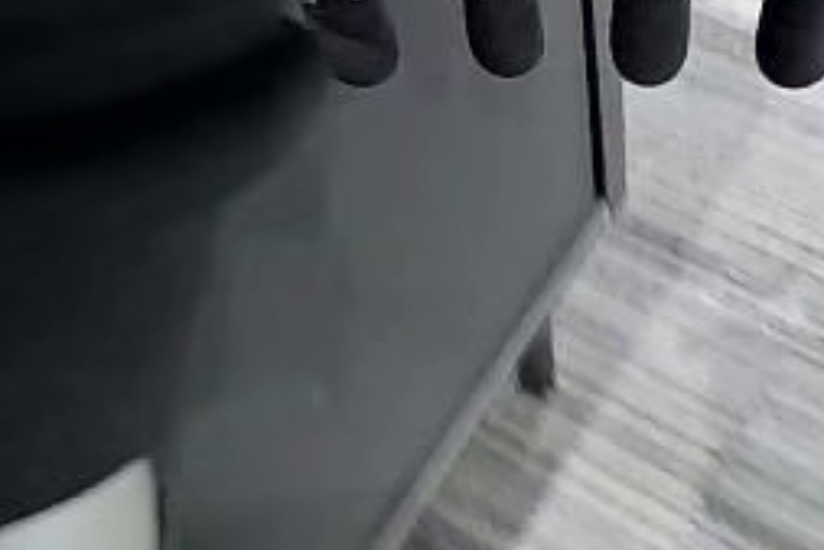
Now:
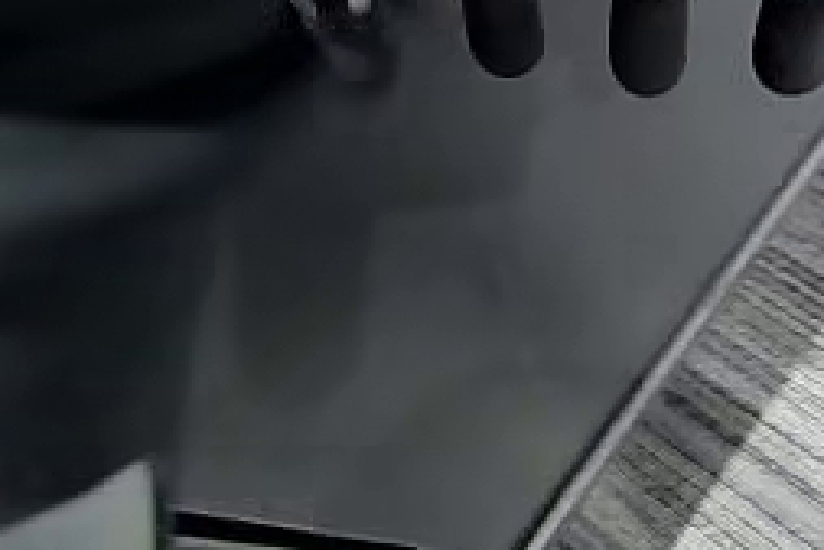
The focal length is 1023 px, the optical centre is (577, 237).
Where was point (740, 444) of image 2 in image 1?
out of view
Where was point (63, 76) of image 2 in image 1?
on the gripper
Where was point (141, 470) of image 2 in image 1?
on the gripper
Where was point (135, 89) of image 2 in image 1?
on the gripper
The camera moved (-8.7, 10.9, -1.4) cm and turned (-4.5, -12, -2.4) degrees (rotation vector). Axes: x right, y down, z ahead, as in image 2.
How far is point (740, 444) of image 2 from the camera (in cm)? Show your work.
Same point in image 1: out of view, so can't triangulate
Depth by eye ≈ 61.2 cm
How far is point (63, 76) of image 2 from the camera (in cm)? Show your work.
Same point in image 1: it moves with the camera, so can't triangulate
Depth by eye ≈ 4.8 cm
